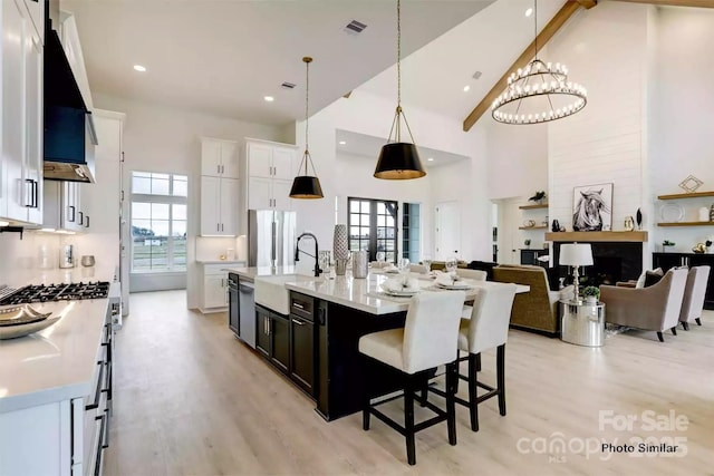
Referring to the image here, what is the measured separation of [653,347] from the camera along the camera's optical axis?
407 cm

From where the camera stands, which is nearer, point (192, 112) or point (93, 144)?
point (93, 144)

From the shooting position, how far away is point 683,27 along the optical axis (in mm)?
6441

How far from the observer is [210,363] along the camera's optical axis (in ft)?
11.8

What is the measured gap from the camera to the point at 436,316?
1.99 m

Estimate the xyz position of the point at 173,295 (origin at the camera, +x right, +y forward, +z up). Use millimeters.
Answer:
(-4213, 8055, -1332)

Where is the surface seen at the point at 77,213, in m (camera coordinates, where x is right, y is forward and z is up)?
(-2.83, 3.56, 0.25)

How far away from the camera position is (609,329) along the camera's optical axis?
486cm

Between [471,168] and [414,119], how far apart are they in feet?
7.46

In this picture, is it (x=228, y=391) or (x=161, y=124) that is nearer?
(x=228, y=391)

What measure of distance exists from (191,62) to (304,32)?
1652mm

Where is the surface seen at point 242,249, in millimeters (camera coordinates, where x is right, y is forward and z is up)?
(-2108, 6469, -206)

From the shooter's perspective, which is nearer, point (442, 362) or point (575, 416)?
point (442, 362)

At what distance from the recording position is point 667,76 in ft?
21.6

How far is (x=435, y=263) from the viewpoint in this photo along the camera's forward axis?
585 cm

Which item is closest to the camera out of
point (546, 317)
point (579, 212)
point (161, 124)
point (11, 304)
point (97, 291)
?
point (11, 304)

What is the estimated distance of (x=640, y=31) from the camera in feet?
21.5

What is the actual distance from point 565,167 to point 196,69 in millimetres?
7322

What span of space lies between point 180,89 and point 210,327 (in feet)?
11.6

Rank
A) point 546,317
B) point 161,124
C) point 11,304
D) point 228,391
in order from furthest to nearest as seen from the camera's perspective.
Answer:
point 161,124 → point 546,317 → point 228,391 → point 11,304

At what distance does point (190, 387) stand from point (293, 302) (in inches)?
48.7

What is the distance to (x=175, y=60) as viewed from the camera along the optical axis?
438cm

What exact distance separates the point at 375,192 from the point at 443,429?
7880 millimetres
